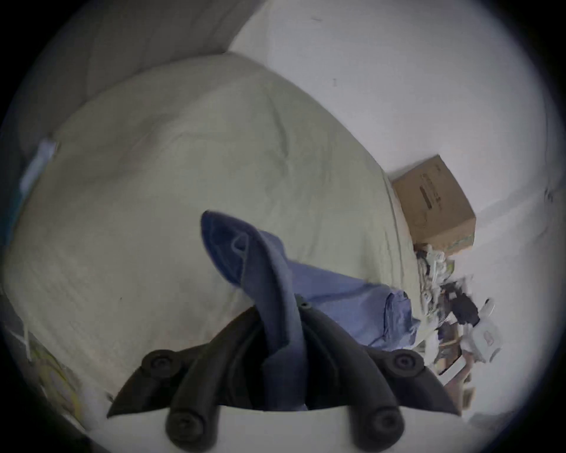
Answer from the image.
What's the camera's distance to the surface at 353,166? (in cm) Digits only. 62.7
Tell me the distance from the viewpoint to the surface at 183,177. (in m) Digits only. 0.204
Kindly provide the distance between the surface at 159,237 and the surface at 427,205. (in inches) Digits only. 53.4
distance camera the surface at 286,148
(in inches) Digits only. 14.9
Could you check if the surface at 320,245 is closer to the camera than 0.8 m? Yes.
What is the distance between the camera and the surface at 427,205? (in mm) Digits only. 878
